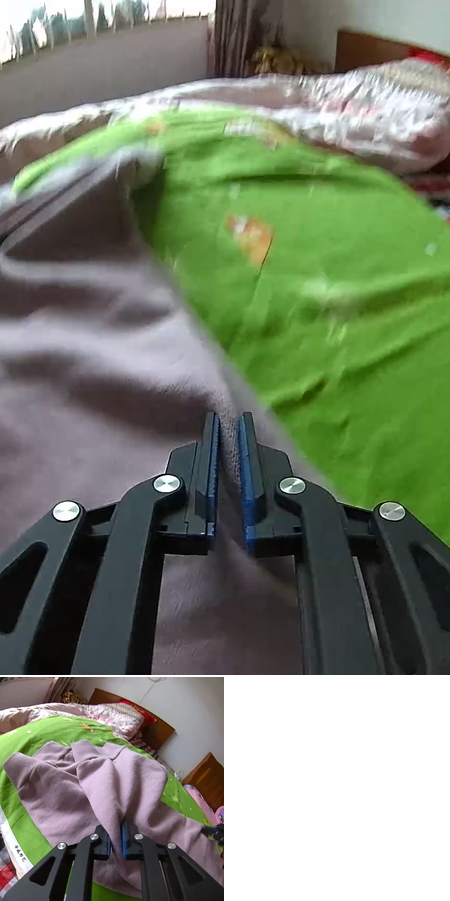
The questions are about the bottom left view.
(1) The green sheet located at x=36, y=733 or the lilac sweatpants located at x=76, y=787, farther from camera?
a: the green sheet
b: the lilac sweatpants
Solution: a
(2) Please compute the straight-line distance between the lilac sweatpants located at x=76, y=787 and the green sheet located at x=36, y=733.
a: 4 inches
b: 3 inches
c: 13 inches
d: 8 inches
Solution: d
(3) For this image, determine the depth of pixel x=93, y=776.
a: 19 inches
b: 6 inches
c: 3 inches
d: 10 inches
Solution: b
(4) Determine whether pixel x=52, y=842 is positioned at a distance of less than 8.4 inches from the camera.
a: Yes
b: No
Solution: a
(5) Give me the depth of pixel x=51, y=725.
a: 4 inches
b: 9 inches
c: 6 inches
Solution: b
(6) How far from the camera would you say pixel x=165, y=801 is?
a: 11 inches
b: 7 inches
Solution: a
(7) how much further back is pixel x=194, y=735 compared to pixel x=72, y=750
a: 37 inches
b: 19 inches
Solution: a
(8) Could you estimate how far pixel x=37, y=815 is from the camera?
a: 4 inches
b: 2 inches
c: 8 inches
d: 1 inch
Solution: a
